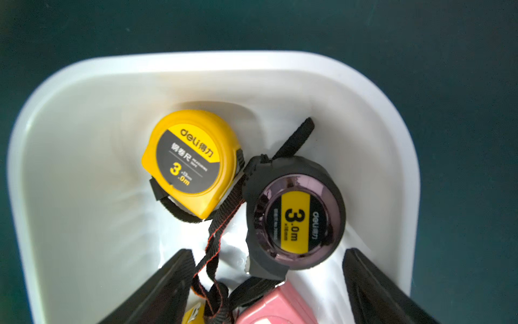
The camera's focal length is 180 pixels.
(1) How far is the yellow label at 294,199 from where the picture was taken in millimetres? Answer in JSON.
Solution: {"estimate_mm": 96}
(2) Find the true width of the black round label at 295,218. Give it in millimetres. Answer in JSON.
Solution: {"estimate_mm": 32}
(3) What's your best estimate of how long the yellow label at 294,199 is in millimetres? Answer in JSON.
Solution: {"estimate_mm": 32}
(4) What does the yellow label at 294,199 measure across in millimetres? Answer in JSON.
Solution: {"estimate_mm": 14}
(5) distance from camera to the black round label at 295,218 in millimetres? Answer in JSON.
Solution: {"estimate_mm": 97}
